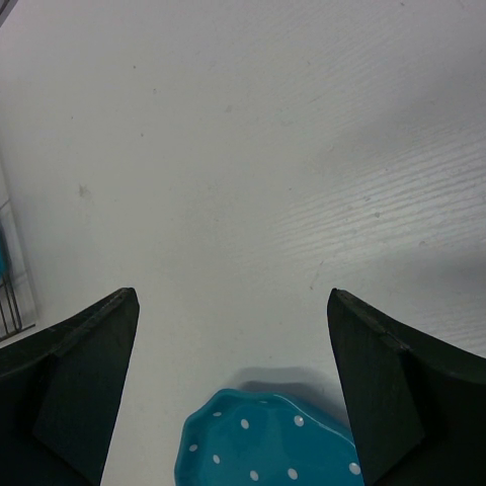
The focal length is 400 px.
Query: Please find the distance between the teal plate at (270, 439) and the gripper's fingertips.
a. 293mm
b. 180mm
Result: b. 180mm
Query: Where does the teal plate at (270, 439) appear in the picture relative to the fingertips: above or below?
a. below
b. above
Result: a. below
